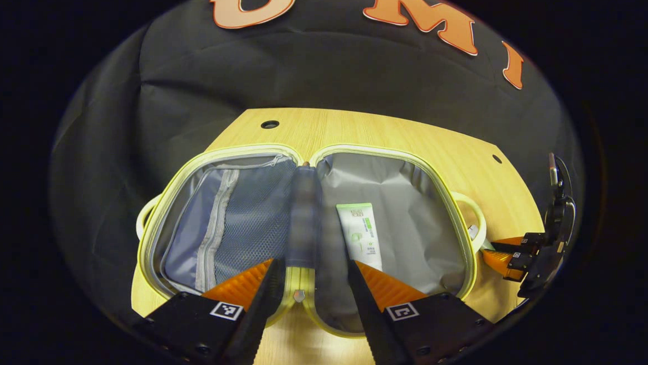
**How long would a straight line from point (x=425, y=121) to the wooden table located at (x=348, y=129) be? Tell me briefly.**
Around 0.324 m, point to point.

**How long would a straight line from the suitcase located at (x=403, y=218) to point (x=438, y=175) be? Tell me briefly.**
Around 0.106 m, point to point.

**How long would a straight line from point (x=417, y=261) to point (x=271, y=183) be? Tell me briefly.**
Around 0.268 m, point to point.

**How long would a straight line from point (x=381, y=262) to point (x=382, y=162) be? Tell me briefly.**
Around 0.197 m, point to point.

